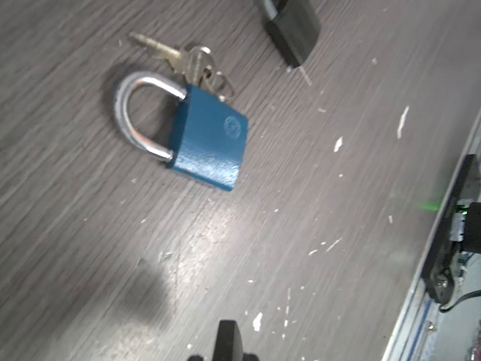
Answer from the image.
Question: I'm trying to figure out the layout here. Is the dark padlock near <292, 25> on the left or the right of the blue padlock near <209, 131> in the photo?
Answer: right

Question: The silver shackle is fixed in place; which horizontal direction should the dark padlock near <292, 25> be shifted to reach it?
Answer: left

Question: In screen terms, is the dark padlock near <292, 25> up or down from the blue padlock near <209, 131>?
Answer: up

